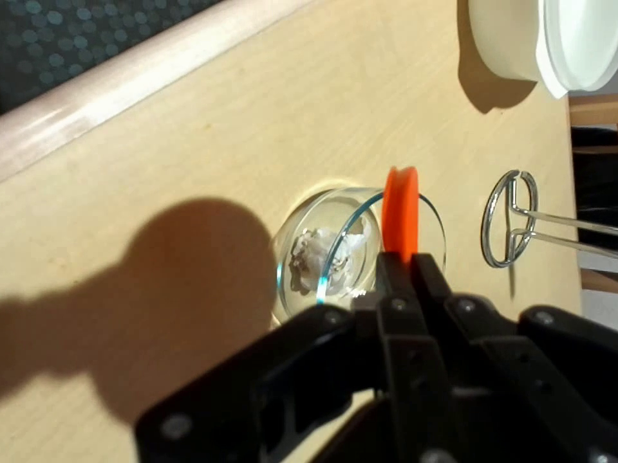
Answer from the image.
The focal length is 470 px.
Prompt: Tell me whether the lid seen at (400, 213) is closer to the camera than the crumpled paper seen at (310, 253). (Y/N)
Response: Y

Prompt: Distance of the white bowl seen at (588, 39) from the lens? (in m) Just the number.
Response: 0.529

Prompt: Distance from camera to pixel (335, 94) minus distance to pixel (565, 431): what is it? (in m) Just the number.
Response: 0.324

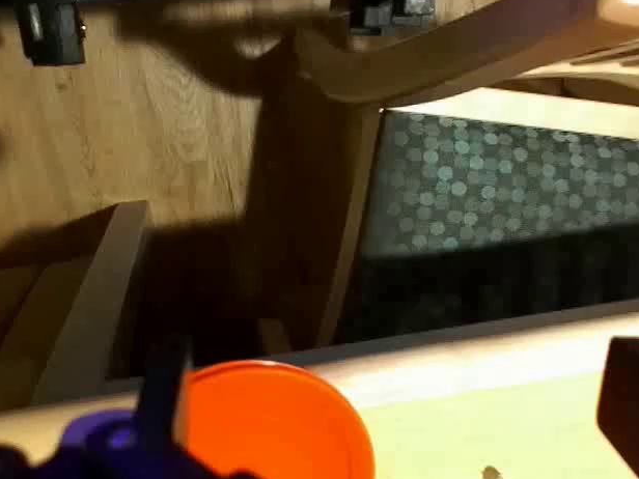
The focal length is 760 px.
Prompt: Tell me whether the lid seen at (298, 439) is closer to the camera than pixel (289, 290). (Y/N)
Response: Y

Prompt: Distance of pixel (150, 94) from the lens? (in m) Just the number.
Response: 1.173

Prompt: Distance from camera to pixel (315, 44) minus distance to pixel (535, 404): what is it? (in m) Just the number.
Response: 0.570

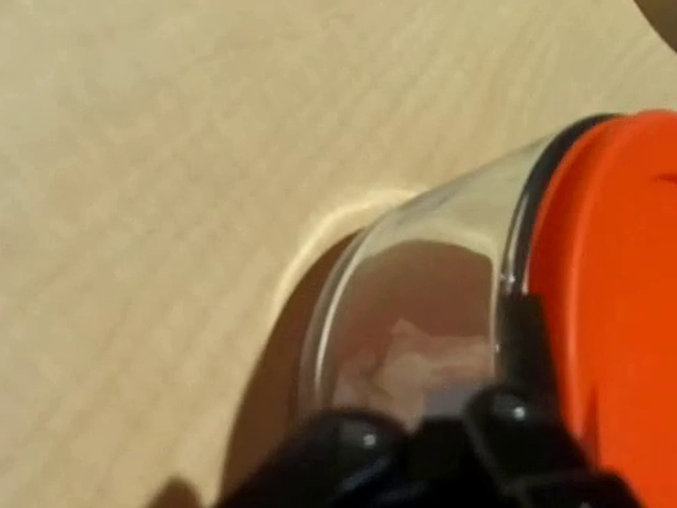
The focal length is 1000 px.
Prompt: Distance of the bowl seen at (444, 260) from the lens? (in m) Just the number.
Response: 0.209

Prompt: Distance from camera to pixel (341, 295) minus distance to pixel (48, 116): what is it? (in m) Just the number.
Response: 0.031

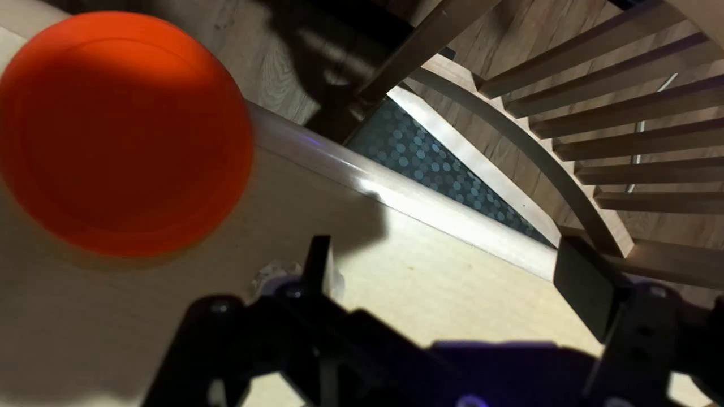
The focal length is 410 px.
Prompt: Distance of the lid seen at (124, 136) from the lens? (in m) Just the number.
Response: 0.273

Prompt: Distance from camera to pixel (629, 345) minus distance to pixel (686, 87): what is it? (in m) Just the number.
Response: -0.265

